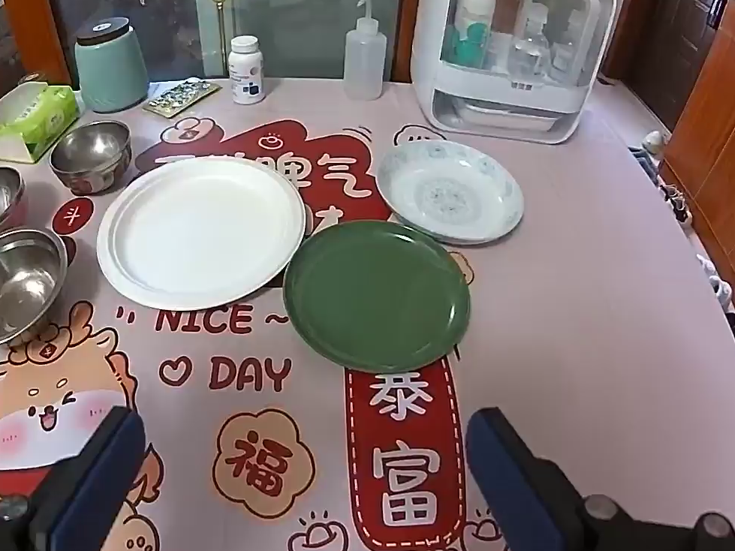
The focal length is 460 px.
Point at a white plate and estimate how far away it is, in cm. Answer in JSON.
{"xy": [197, 234], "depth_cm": 49.0}
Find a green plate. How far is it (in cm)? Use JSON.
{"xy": [376, 295], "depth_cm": 43.6}
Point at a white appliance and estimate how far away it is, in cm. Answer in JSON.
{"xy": [555, 7], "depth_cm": 47.4}
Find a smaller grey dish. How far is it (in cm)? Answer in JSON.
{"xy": [88, 156], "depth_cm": 53.5}
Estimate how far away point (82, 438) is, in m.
0.35
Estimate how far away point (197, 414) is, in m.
0.37
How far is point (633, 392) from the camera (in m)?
0.37
